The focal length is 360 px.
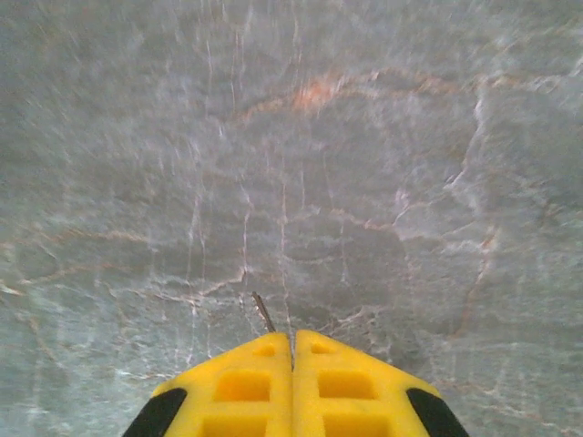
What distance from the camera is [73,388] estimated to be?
137 millimetres

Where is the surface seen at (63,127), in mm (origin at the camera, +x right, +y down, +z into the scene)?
(-100, -38, 153)

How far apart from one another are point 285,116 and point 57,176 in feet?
0.33

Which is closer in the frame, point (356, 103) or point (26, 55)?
point (356, 103)

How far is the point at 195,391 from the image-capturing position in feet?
0.21

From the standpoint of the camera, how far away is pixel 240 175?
0.456 ft

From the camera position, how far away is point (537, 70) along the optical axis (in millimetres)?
129

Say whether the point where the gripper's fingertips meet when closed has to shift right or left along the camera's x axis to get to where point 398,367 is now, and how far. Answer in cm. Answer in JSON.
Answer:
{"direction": "right", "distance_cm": 3.5}

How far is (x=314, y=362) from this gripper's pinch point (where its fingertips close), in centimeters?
2.1

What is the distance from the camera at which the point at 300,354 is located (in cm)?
7.7

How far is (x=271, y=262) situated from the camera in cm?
13.3

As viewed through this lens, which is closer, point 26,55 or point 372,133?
point 372,133

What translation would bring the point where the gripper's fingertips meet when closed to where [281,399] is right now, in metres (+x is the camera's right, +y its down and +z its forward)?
(-0.003, -0.003, -0.032)

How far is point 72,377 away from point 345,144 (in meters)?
0.14

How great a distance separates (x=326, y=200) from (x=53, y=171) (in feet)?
0.38

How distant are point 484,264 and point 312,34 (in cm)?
10.9

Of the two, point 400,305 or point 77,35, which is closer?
point 400,305

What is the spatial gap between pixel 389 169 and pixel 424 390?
84 mm

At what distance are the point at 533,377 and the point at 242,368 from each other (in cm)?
10.2

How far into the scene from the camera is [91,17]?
158mm

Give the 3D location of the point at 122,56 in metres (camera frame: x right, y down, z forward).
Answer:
(-0.075, -0.069, 0.153)

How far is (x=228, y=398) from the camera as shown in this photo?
0.240ft

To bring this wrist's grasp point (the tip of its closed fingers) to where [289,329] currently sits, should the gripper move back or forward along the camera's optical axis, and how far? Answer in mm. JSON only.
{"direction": "forward", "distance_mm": 35}

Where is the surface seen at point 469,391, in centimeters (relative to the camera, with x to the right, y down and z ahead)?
(5.8, 5.9, 11.8)

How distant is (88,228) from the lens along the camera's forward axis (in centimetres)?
14.5
